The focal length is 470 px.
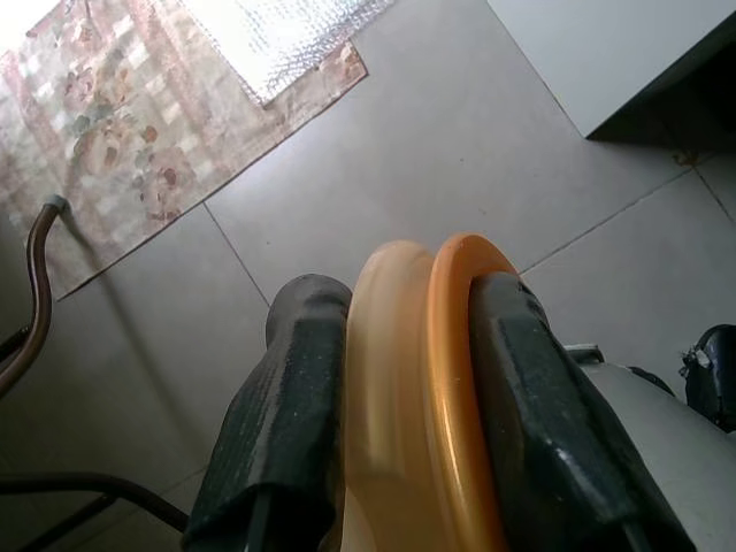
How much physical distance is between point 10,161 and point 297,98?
0.524 metres

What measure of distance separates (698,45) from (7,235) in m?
0.997

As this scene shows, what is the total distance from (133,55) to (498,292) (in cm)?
84.0

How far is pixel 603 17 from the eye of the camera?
0.402 metres

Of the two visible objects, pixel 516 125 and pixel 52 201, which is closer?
pixel 516 125

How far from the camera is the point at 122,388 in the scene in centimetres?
79.3

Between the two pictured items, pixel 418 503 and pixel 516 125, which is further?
pixel 516 125

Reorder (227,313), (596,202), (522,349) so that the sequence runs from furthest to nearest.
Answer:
1. (227,313)
2. (596,202)
3. (522,349)

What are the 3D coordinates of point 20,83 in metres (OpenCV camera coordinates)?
(-0.591, -0.323, 0.775)

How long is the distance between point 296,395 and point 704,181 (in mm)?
700

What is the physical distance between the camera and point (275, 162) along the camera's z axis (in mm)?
698

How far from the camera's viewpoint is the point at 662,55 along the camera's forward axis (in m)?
0.362

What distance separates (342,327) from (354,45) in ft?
2.205

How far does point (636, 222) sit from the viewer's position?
610 millimetres

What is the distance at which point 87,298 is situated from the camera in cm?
78.6

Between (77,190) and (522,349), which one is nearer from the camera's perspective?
(522,349)

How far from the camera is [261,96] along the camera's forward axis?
2.270 ft

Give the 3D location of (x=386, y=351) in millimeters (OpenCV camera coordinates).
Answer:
(2, 13, 81)

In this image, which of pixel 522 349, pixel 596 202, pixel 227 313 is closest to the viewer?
pixel 522 349

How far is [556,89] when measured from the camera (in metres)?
0.598

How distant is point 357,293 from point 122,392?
2.763 ft

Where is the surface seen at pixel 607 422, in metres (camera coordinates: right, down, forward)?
(0.029, 0.018, 0.057)

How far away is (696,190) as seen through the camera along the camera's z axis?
1.951ft
